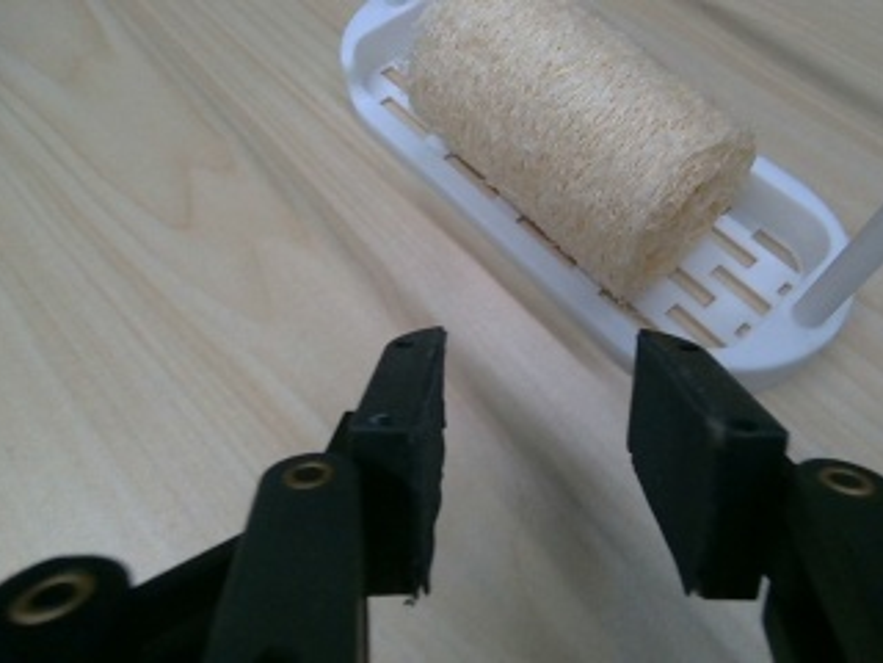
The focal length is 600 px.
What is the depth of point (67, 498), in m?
0.139
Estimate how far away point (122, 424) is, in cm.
14.7
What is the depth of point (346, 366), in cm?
15.3
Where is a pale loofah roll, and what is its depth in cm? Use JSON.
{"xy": [608, 150], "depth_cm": 13.1}
